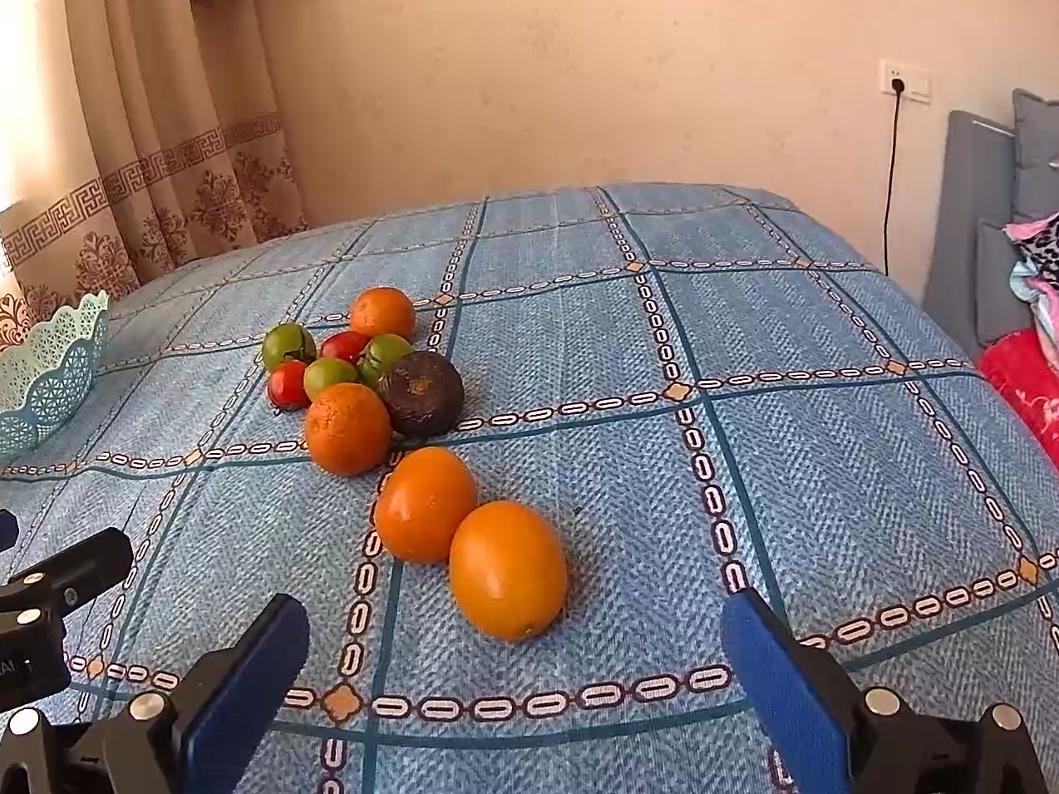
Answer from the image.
Consider two claims. First: the dark brown round fruit @ (420, 391) is farther from the lens than the smooth orange fruit @ (508, 563). Second: the smooth orange fruit @ (508, 563) is farther from the lens than the dark brown round fruit @ (420, 391). Which one is wrong, the first claim or the second claim?
The second claim

Is it correct to say that the smooth orange fruit @ (508, 563) sits nearer to the camera than the dark brown round fruit @ (420, 391)?
Yes

